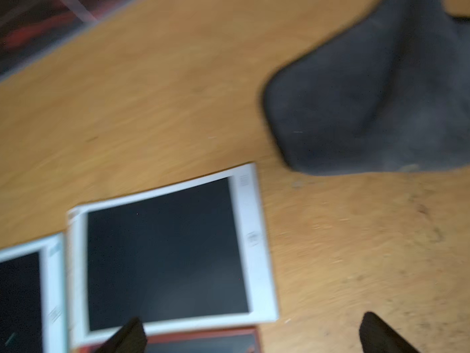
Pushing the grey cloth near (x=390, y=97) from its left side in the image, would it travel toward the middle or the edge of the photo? the edge
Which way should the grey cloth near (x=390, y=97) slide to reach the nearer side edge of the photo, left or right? right
